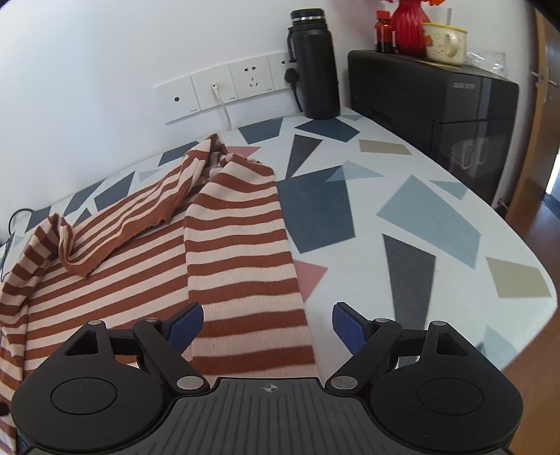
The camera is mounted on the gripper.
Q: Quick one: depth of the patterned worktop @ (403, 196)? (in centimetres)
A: 29
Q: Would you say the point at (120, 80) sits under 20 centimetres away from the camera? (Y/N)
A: N
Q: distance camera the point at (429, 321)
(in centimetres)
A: 18
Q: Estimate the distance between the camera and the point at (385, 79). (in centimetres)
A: 40
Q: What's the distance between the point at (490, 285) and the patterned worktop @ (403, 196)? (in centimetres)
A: 16
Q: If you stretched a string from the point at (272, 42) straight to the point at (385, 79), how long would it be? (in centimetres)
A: 26
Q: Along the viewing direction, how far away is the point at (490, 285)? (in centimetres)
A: 18
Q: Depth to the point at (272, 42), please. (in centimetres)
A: 46
